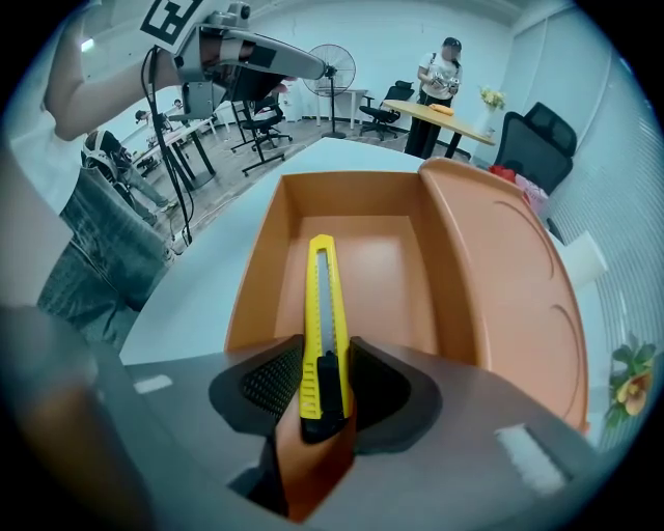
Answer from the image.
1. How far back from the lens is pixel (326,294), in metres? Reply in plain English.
Seen from the camera, pixel (326,294) lies at a depth of 0.119 metres.
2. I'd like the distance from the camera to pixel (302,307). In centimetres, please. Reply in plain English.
From the lens, pixel (302,307) is about 12.6 centimetres away.
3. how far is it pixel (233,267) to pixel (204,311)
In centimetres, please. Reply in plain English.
The distance from pixel (233,267) to pixel (204,311) is 5.2 centimetres.
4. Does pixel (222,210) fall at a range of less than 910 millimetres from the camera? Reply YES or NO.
NO
